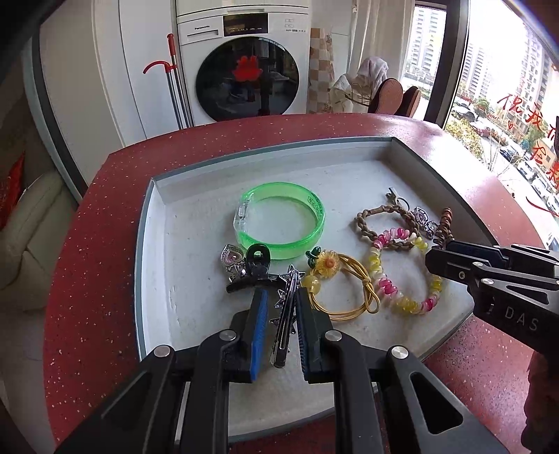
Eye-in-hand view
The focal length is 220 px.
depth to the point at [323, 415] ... 75mm
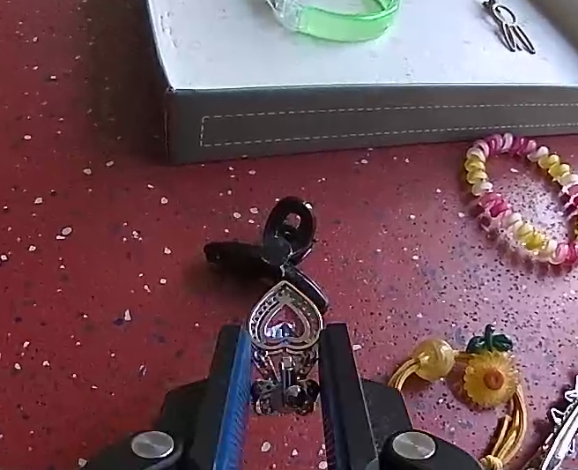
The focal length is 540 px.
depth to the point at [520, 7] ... 331mm
